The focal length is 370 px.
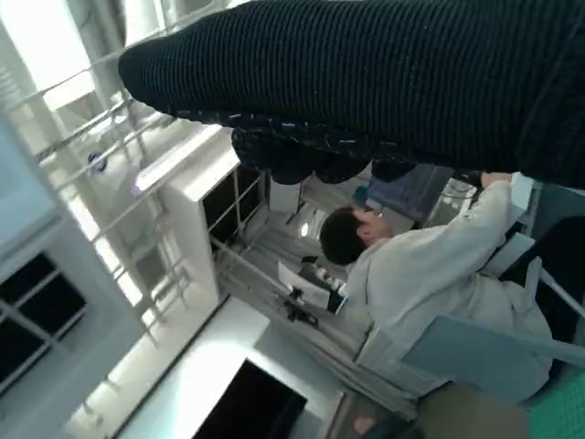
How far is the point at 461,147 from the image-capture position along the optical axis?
61 millimetres

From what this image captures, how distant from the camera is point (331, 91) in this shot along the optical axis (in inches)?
2.61

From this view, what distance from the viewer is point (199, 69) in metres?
0.077
